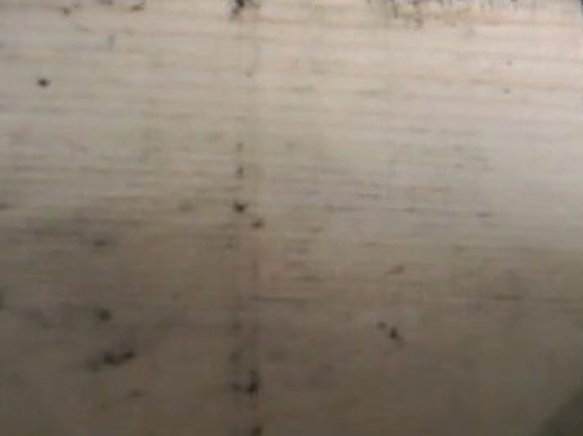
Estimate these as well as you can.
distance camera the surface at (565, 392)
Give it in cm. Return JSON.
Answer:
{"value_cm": 8.0}
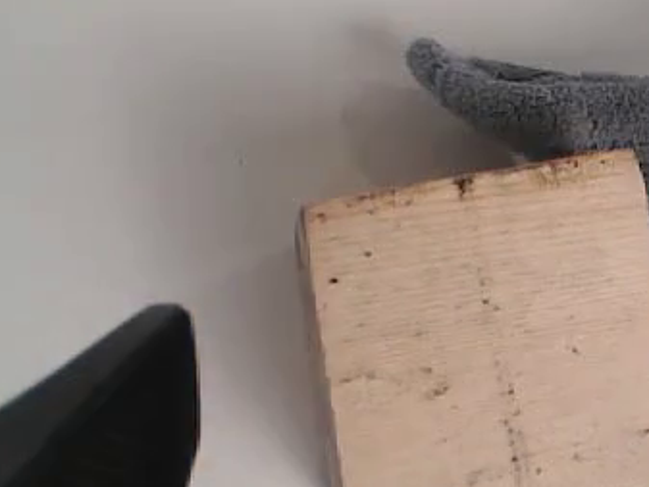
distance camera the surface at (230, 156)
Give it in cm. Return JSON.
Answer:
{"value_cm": 28.3}
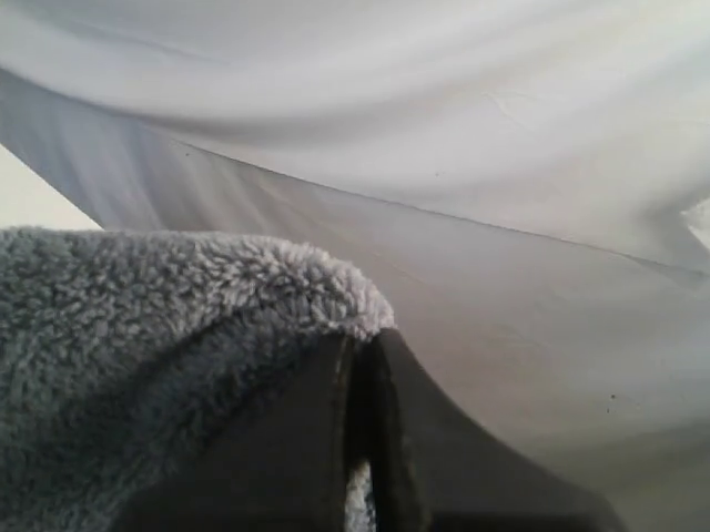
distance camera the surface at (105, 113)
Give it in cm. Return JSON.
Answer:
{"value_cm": 118.6}
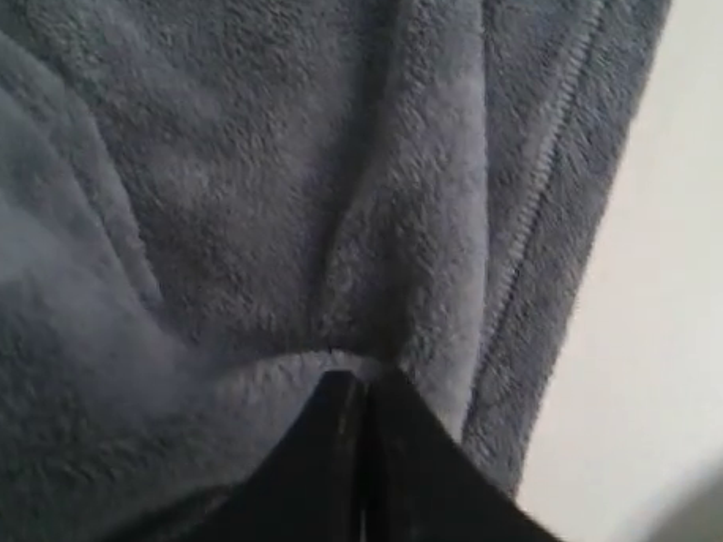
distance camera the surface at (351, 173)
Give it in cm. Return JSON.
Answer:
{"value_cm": 23.3}
